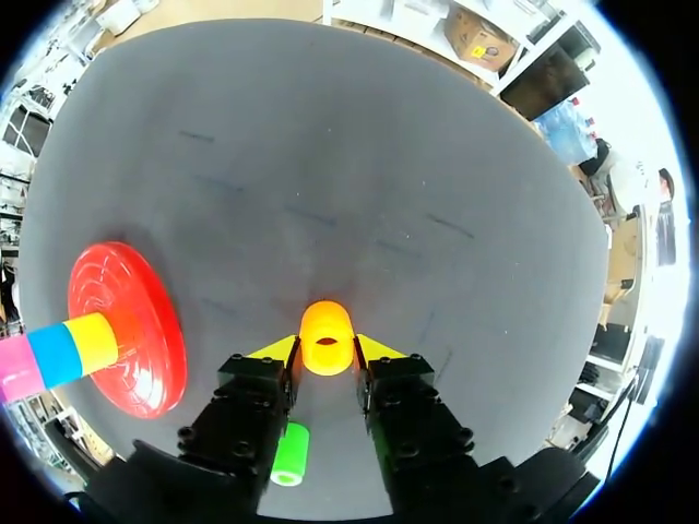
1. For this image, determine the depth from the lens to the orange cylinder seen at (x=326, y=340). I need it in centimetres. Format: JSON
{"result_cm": 10.3}
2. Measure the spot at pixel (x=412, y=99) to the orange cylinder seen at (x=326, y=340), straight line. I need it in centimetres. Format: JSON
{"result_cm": 19.8}
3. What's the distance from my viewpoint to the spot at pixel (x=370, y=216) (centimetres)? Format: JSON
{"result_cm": 15.7}
